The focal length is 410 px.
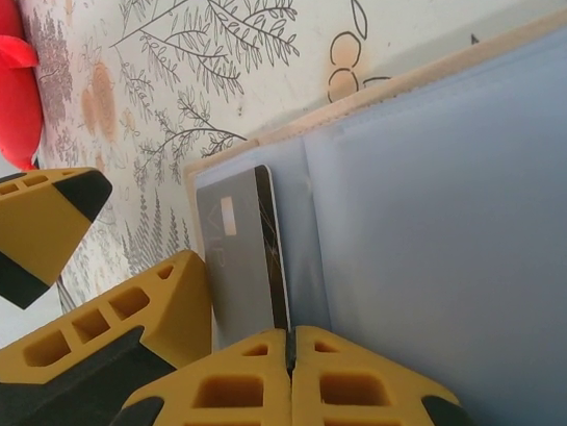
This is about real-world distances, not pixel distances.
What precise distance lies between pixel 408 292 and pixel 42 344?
0.320 ft

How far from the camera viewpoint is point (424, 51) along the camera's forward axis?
73 millimetres

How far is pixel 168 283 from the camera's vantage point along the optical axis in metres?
0.127

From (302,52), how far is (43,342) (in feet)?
0.338

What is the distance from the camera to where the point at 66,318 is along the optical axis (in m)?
0.117

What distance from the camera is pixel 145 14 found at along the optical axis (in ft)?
0.553

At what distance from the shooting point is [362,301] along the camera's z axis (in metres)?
0.094

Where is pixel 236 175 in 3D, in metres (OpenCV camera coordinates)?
(-0.014, -0.011, 0.125)

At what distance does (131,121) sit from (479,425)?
196mm

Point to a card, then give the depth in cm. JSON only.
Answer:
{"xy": [238, 254], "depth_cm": 12.7}

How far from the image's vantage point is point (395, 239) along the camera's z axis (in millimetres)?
83

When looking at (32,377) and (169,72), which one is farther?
(169,72)

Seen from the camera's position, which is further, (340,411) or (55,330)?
(55,330)

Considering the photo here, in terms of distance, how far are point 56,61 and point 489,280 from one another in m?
0.361

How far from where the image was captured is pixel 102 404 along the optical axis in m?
0.107

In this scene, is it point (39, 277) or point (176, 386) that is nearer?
point (176, 386)

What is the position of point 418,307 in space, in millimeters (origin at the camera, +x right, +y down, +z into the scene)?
(27, 19, 82)

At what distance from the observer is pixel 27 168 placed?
468 millimetres
